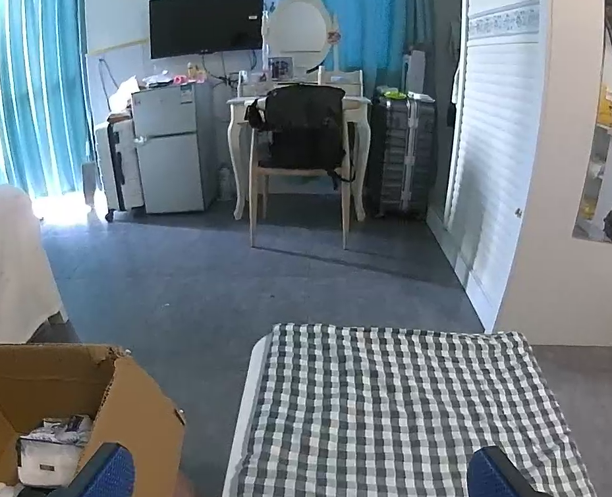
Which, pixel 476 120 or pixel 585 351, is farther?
pixel 476 120

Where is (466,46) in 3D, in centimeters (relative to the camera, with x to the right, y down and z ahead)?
(72.0, -97.0, 161.2)

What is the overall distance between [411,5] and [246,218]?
5.626 feet

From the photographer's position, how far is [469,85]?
1.63 m

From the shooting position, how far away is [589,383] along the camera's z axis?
1121 mm

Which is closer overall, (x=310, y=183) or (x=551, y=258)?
(x=551, y=258)

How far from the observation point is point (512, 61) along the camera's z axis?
1.16m

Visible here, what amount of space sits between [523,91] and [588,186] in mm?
358

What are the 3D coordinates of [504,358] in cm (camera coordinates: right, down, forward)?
(26.9, 13.7, 48.7)

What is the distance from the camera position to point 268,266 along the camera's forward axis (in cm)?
184.4

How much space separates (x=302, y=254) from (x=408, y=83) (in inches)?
51.53

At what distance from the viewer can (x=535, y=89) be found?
1009mm

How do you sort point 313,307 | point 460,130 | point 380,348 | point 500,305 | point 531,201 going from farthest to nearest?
point 460,130 → point 313,307 → point 500,305 → point 531,201 → point 380,348

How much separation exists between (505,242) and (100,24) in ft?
9.37

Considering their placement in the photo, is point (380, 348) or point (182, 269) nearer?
point (380, 348)

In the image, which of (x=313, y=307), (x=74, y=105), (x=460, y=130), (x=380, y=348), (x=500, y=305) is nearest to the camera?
(x=380, y=348)

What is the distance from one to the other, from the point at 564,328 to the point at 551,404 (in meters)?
1.10

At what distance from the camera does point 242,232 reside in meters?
2.20

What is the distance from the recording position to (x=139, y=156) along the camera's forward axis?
2319 mm

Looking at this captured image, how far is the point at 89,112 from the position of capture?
8.566 ft

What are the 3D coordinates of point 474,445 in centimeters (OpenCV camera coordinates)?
(17.8, 19.6, 35.8)

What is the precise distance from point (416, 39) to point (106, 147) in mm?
2018

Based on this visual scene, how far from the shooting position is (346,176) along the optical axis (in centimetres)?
183.9
